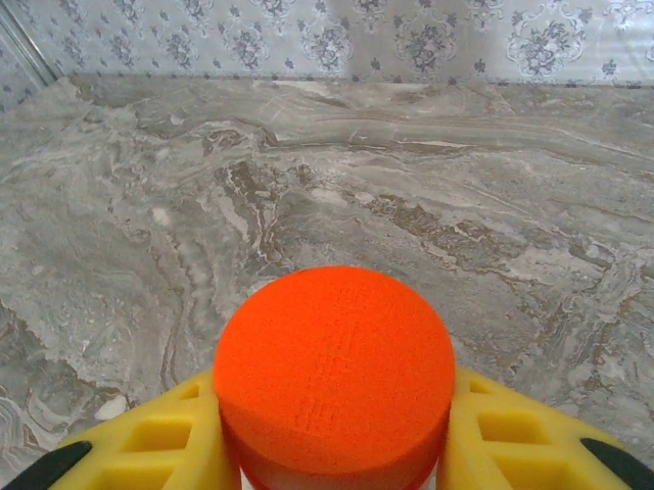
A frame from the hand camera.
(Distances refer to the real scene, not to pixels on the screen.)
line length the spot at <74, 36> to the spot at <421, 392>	78.3 centimetres.
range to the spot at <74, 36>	62.8 centimetres.
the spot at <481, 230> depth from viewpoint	28.9 centimetres.
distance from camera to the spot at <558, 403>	20.4 centimetres.
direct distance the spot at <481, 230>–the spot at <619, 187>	11.0 centimetres.
